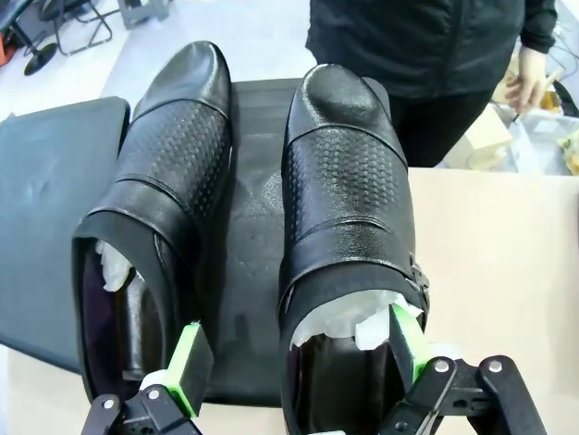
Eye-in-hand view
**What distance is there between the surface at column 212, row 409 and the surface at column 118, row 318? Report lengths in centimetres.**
Going straight from the surface at column 212, row 409 to the surface at column 118, row 318 covers 14 centimetres.

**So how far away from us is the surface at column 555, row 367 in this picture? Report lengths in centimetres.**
Measured from the camera, the surface at column 555, row 367 is 25 centimetres away.

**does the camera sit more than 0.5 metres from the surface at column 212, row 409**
no

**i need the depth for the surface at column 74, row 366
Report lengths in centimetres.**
Measured from the camera, the surface at column 74, row 366 is 24 centimetres away.

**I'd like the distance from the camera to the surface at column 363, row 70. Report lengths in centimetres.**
The surface at column 363, row 70 sits 40 centimetres from the camera.

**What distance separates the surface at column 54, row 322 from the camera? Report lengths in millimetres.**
Looking through the camera, the surface at column 54, row 322 is about 247 millimetres away.

